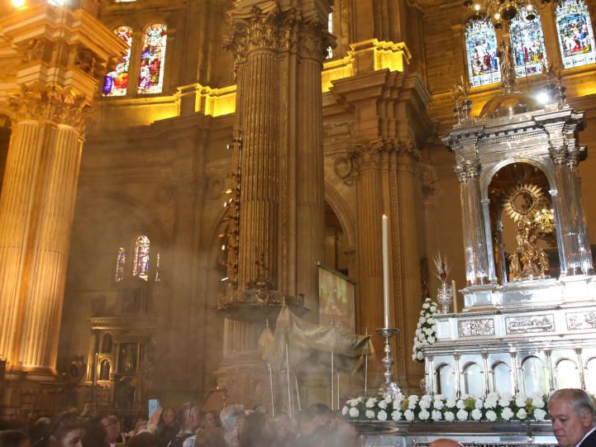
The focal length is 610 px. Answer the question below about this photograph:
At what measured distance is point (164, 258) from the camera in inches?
857

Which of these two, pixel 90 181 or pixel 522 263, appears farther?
pixel 90 181

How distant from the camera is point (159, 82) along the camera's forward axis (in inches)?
965

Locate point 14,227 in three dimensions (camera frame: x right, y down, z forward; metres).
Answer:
(-7.52, 0.11, 16.67)

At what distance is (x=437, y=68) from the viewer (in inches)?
884

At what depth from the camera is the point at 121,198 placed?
23.3 meters

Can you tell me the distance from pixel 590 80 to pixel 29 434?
65.4 feet

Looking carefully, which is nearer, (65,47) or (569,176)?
(569,176)

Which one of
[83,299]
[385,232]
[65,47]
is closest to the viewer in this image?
[385,232]

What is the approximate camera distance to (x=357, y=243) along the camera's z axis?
60.0 ft

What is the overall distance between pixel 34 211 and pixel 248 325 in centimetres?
1064

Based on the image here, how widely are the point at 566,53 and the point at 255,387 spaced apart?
58.5ft

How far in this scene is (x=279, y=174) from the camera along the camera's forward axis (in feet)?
30.7

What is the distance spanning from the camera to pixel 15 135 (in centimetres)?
1769

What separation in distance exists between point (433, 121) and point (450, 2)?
5342 millimetres

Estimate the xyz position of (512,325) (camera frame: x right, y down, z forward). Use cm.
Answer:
(337, 161, 951)

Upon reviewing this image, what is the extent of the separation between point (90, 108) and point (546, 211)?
13.8m

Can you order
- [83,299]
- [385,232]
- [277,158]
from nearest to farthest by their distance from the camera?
1. [385,232]
2. [277,158]
3. [83,299]

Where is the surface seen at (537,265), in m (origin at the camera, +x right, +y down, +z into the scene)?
(4.16, 0.73, 10.50)

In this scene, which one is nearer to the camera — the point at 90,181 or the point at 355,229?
the point at 355,229

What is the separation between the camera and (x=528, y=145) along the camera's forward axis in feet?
35.1

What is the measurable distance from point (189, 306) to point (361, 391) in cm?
1038

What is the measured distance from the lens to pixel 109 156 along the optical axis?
23.7 metres
